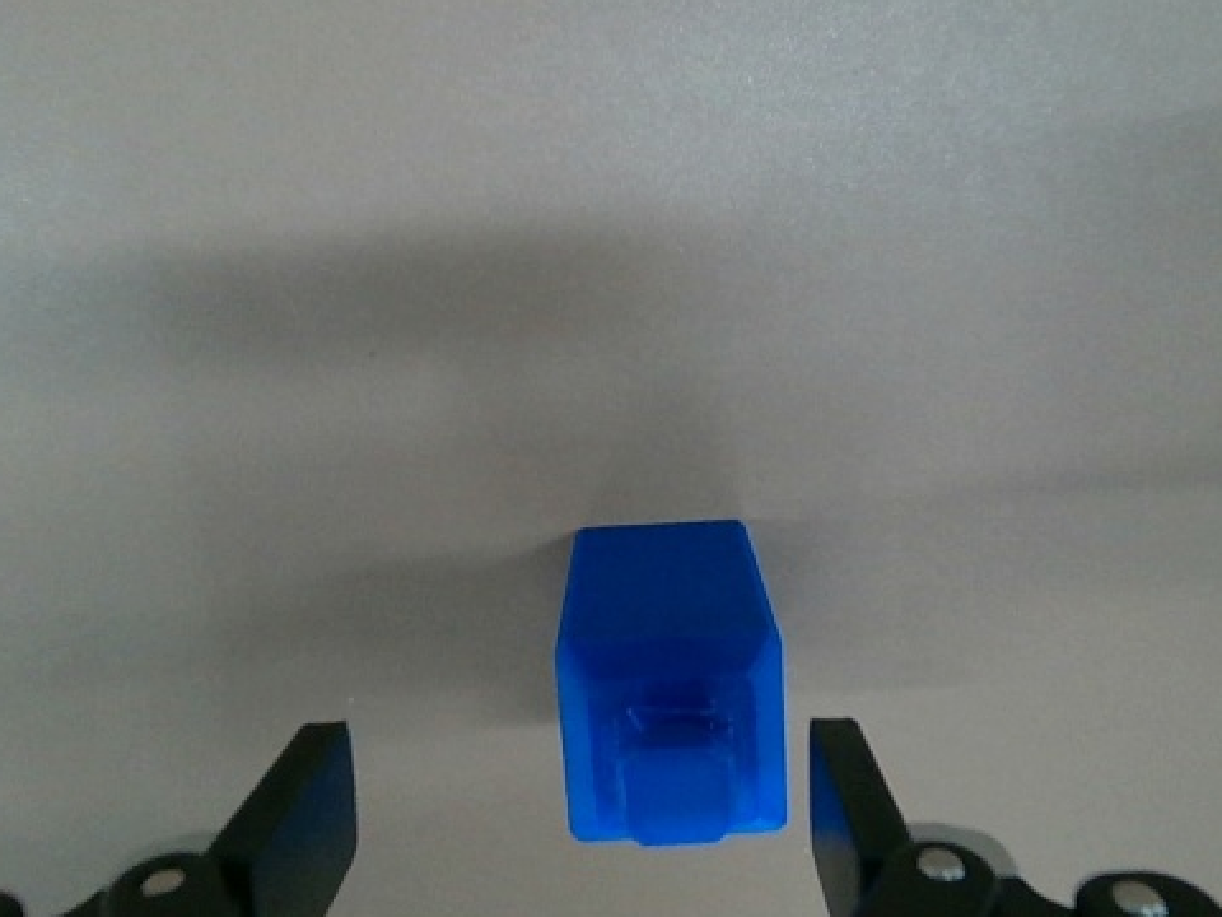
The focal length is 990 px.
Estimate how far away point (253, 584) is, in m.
0.262
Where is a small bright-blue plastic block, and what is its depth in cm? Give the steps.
Location: (670, 635)
Endpoints: (559, 689), (783, 678)
Apparent size = sqrt((783 - 559)^2 + (689 - 678)^2) = 224 px
True size ≈ 4.4 cm
Depth = focal length * true size / apparent size = 990 * 4.4 / 224 = 19.4 cm
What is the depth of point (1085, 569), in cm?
26.3
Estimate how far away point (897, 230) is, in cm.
24.5
